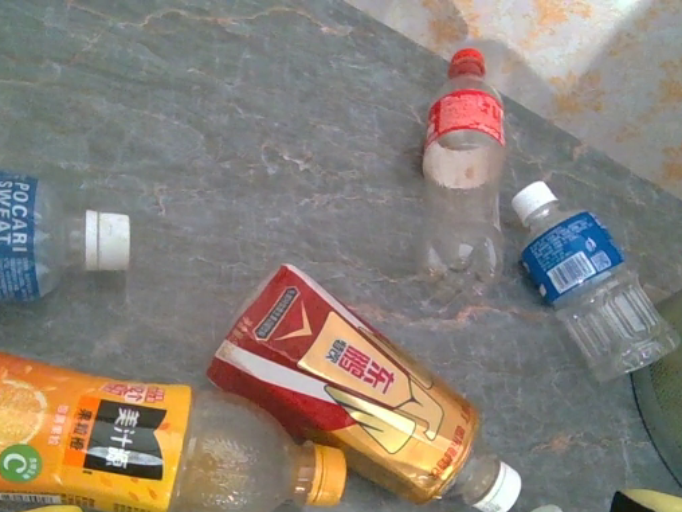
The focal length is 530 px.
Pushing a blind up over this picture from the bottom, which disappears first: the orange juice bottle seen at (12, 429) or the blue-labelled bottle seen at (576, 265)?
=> the orange juice bottle
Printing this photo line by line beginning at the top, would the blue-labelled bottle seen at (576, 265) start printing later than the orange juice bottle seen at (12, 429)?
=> no
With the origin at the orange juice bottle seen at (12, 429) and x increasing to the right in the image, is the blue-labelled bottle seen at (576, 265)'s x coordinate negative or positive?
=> positive
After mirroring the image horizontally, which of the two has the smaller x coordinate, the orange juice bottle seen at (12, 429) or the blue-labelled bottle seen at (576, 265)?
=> the blue-labelled bottle
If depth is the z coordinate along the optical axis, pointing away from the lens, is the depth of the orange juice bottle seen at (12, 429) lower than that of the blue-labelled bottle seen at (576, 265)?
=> yes
